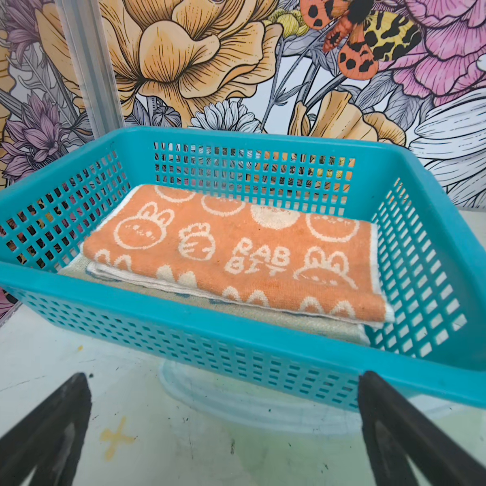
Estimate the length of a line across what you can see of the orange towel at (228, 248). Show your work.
Real span ≈ 25.6 cm
Edges: (99, 226), (377, 275)
Span in pixels = sqrt((377 - 99)^2 + (275 - 226)^2) = 282 px
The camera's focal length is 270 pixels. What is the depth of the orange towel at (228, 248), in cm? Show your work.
Depth = focal length * real span / span in pixels = 270 * 25.6 / 282 = 24.5 cm
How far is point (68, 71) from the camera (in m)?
0.38
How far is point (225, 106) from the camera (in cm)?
41.9
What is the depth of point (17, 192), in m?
0.23
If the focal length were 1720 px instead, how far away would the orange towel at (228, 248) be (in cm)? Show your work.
Depth = focal length * real span / span in pixels = 1720 * 25.6 / 282 = 156.1 cm
